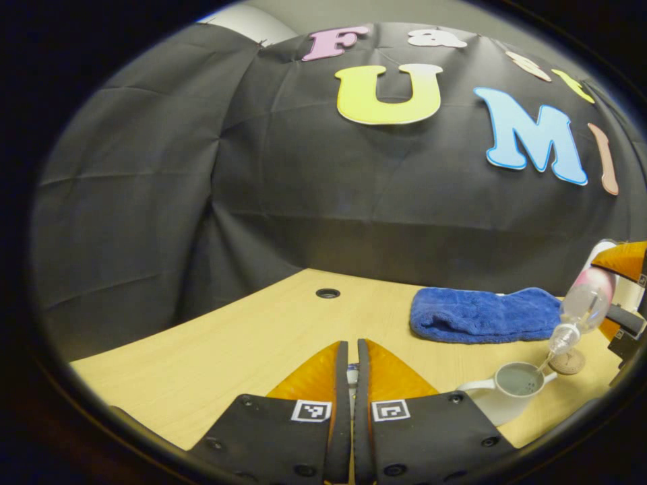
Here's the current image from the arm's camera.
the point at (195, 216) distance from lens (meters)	0.69
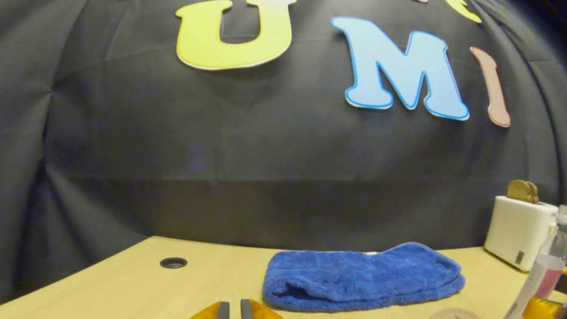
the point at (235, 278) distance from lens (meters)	0.39
